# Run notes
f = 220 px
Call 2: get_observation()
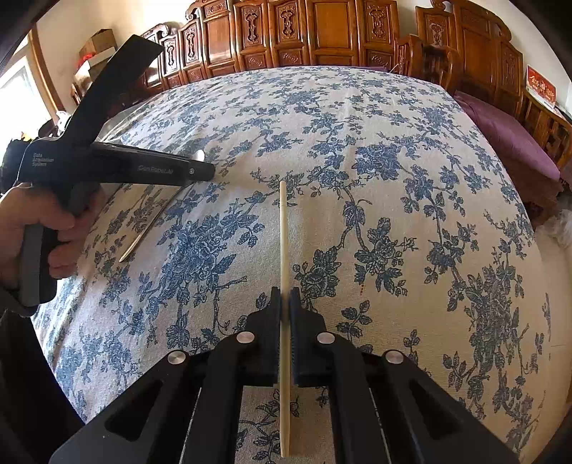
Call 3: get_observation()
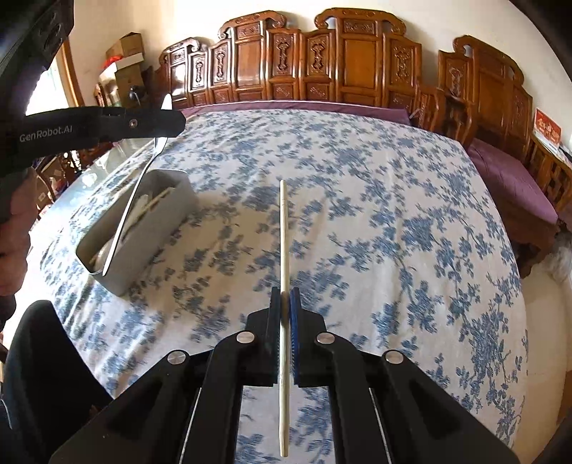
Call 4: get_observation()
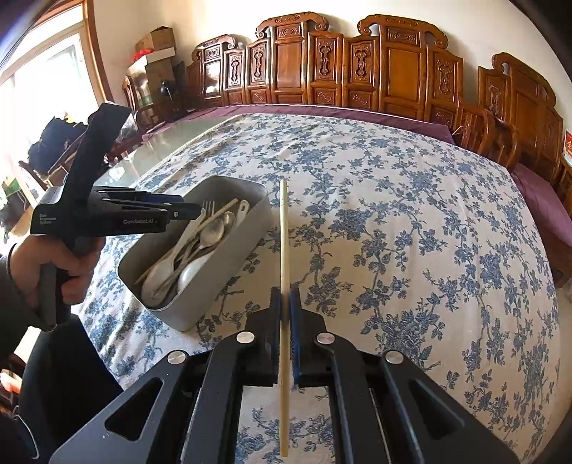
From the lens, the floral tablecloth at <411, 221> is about 28.4 centimeters away.
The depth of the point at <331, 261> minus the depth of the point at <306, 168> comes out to -13.7 centimeters.
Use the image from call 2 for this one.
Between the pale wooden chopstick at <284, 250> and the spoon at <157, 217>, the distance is 13.9 centimeters.
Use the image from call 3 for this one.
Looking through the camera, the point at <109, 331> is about 19.5 centimeters away.
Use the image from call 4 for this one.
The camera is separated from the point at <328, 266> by 25.3 centimeters.
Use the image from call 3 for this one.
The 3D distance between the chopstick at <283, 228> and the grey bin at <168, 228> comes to 21.4 centimeters.
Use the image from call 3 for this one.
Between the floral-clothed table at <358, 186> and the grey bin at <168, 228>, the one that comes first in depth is the grey bin.
